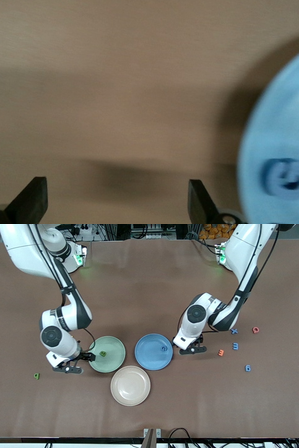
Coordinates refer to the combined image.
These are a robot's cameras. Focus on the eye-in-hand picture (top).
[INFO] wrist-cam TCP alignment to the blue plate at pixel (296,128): right by 13 centimetres and up by 4 centimetres
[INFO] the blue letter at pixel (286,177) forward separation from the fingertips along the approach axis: 1 centimetre
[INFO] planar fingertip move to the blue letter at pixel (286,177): right by 12 centimetres and up by 0 centimetres
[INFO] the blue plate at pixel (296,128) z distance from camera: 18 centimetres
